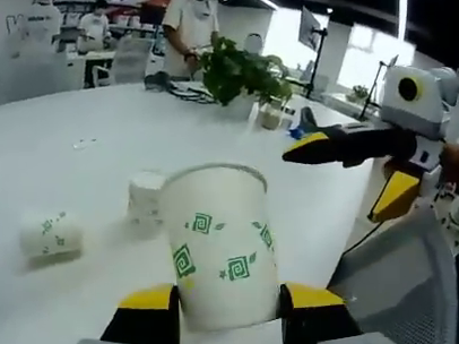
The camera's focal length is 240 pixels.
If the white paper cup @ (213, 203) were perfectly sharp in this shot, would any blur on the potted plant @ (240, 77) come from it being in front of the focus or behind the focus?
behind the focus
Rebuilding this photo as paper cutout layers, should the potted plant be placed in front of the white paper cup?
no
